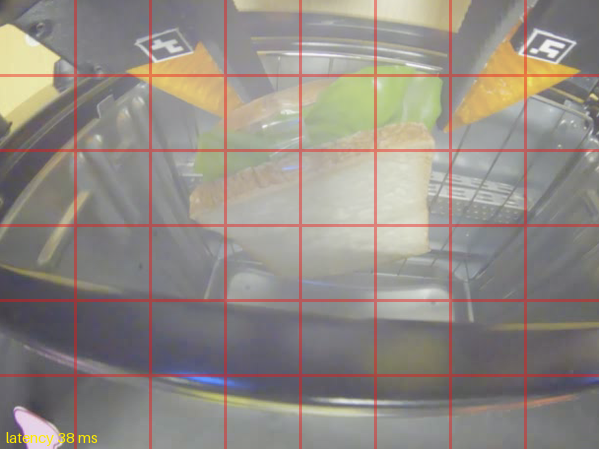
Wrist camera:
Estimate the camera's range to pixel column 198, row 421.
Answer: 37.3 centimeters.
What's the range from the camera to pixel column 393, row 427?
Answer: 35.6 centimeters.
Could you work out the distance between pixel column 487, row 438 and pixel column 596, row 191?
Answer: 46.8 centimeters.
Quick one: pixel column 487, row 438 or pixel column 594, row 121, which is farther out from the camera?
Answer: Pixel column 487, row 438.
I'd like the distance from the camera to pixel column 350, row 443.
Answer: 34.7 centimeters.
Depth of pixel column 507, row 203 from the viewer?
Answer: 17.5 centimeters.
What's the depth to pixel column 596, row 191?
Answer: 11.1 centimeters.
